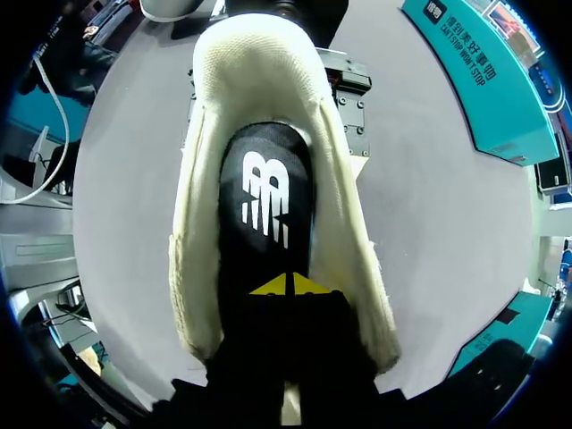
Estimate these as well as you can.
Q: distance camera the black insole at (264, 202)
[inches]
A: 4.4 inches
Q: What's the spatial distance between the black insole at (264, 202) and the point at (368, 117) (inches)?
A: 5.3 inches
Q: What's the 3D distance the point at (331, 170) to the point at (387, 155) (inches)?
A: 4.7 inches
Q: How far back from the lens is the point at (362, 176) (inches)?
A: 6.1 inches
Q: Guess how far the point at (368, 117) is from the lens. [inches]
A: 6.3 inches
